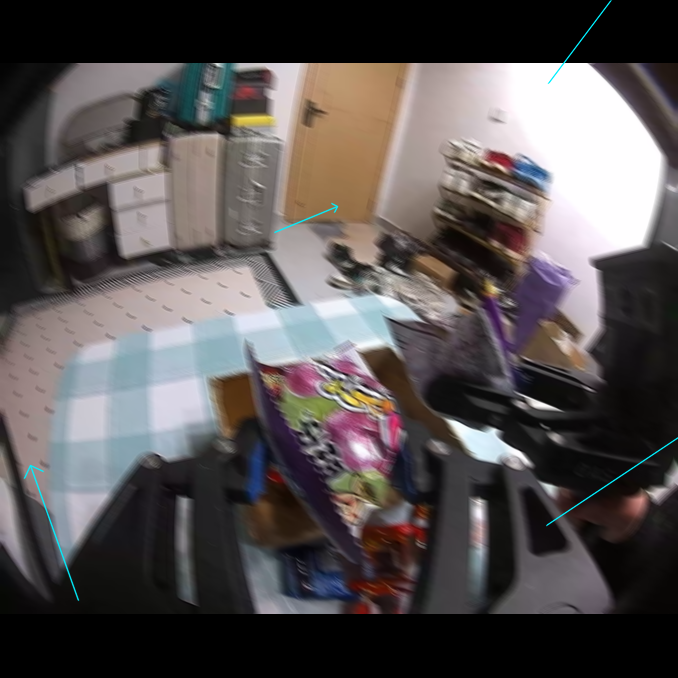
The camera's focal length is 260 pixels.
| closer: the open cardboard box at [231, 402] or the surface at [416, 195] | the open cardboard box at [231, 402] |
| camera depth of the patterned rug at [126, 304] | 0.99 m |
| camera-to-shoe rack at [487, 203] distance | 1.15 m |
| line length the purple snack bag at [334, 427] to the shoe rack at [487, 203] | 1.56 m |
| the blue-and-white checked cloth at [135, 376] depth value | 0.30 m |
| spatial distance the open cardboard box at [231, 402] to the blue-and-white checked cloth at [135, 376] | 0.20 m |
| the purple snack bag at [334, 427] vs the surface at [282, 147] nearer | the purple snack bag at [334, 427] |
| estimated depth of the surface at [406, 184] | 2.03 m |
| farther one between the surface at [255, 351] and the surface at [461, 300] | the surface at [461, 300] |
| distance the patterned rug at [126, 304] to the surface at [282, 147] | 1.18 m |
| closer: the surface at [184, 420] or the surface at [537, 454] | the surface at [537, 454] |
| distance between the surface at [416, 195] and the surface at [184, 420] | 2.31 m |
